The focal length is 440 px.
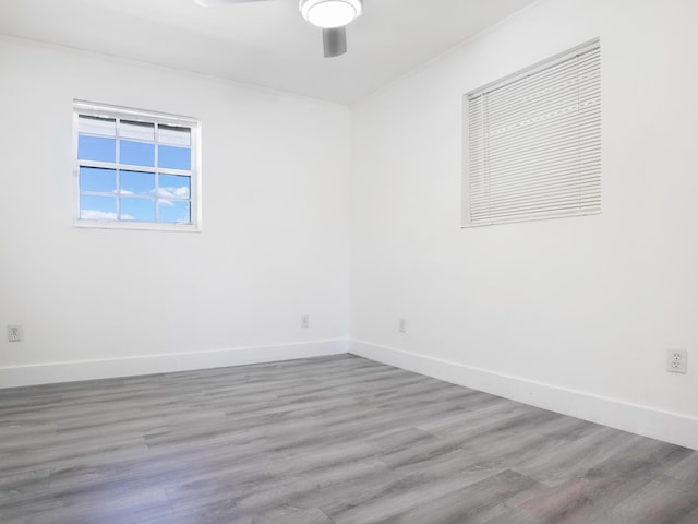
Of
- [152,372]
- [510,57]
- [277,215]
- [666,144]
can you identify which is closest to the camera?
[666,144]

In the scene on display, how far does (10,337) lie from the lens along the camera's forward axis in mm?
3127

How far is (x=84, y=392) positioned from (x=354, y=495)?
7.53ft

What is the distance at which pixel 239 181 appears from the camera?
3.99 metres

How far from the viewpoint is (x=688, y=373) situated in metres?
2.04

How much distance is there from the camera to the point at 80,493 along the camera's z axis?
5.30ft

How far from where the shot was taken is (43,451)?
2.01 metres

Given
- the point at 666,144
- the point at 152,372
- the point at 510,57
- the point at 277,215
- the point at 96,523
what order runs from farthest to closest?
the point at 277,215, the point at 152,372, the point at 510,57, the point at 666,144, the point at 96,523

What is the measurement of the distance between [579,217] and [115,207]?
338 cm

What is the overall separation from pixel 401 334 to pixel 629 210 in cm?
207

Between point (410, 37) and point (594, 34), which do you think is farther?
point (410, 37)

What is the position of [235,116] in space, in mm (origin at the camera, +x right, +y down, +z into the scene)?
(-1028, -1313, 3973)

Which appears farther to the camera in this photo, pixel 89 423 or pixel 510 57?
pixel 510 57

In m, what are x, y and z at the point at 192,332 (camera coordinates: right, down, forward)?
(-1.33, 0.60, 3.75)

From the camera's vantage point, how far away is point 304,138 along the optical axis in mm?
4348

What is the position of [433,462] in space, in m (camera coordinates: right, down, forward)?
(0.36, 0.86, 1.89)

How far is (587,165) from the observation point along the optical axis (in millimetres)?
2516

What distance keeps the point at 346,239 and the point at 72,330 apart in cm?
253

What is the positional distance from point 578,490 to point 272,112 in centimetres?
373

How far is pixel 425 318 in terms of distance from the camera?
141 inches

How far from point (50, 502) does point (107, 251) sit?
7.45 feet

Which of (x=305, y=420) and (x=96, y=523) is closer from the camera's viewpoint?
(x=96, y=523)

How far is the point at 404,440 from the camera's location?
2.14 metres
